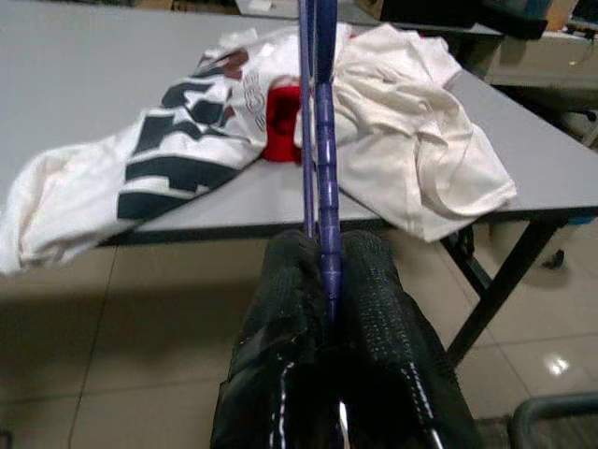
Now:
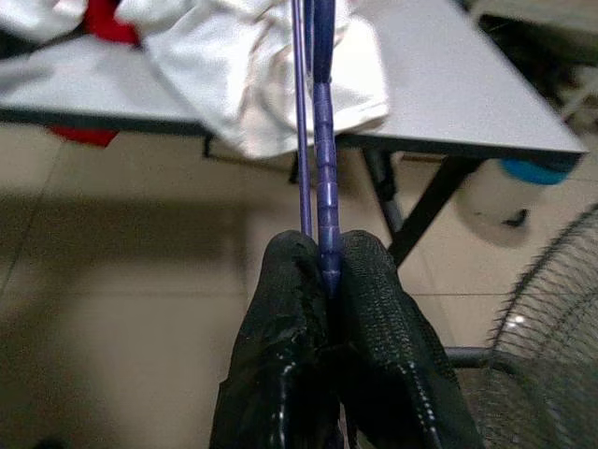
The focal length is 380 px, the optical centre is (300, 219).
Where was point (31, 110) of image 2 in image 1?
[260, 227]
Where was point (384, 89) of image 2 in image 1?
[507, 173]
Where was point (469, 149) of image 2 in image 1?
[577, 211]
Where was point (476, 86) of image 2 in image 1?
[555, 157]
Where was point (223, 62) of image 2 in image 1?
[398, 171]
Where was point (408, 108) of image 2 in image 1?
[517, 184]
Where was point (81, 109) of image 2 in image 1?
[295, 221]
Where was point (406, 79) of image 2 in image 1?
[502, 160]
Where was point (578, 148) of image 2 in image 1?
out of view
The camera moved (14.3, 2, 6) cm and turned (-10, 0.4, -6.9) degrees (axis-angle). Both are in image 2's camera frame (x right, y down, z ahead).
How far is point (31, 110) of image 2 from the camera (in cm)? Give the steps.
In image 1: (260, 227)
Lens distortion: small
Without the rotation = (260, 227) rotated by (10, -0.4, 6.9) degrees = (260, 155)
Disparity in x = 260 − 31 = 229 px
Pixels from centre = 260 − 300 = -40 px
Depth = (focal length × move right − pixels from centre × move ahead) / disparity = (380 × 14.3 − (-40) × 6) / 229 = (5434 − (-240)) / 229 = 5674 / 229 = 24.8 cm
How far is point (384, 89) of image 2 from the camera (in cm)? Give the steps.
In image 1: (507, 173)
Lens distortion: small
Without the rotation = (507, 173) rotated by (10, -0.4, 6.9) degrees = (518, 130)
Disparity in x = 518 − 384 = 134 px
Pixels from centre = 518 − 300 = 218 px
Depth = (focal length × move right − pixels from centre × move ahead) / disparity = (380 × 14.3 − 218 × 6) / 134 = (5434 − 1308) / 134 = 4126 / 134 = 30.8 cm
